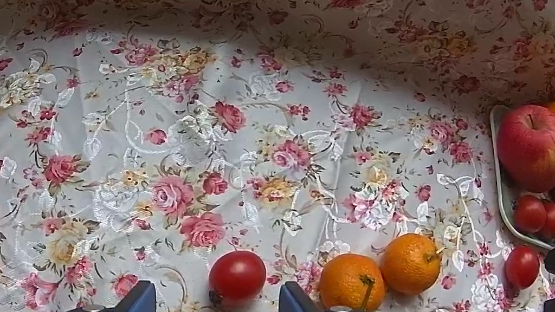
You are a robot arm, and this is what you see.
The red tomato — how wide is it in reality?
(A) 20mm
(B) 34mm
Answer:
B
